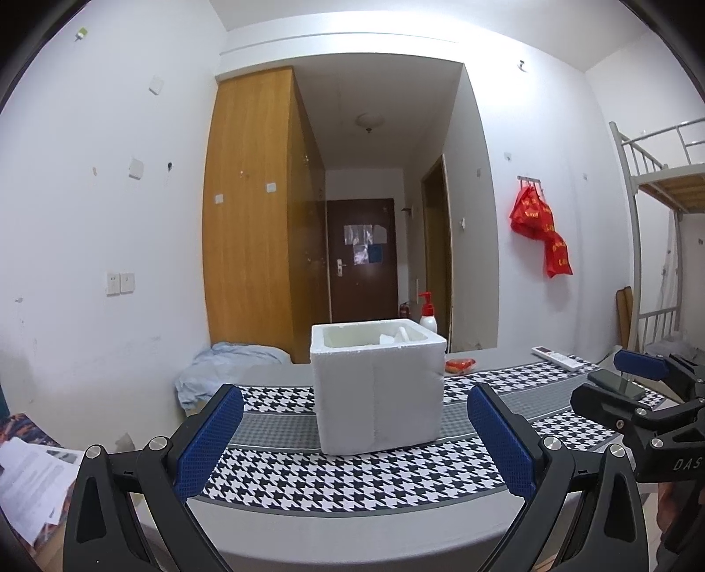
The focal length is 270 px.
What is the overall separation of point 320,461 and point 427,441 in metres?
0.16

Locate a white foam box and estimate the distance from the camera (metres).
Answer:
(376,387), 0.332 metres

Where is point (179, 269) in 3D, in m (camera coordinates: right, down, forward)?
(-0.981, -0.210, 1.286)

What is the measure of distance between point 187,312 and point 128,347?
0.52m

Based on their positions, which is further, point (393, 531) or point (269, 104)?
point (269, 104)

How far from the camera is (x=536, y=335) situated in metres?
1.52

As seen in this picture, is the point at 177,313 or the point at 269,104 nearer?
the point at 177,313

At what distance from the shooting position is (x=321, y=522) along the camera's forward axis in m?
0.22

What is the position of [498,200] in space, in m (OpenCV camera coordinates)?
(0.882, -0.652, 1.411)

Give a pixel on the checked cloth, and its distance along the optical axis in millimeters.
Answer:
(335, 480), 296 millimeters

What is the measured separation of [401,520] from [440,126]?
2.75 m

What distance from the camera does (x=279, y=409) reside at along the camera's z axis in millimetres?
487

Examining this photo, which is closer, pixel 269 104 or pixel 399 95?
pixel 269 104

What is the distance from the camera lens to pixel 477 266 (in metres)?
1.77

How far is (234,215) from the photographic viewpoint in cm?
151.3

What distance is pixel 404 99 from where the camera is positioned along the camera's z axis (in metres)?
1.89

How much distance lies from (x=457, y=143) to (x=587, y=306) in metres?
1.64

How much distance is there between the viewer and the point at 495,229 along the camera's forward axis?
1457mm

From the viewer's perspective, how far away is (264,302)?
1.59 meters
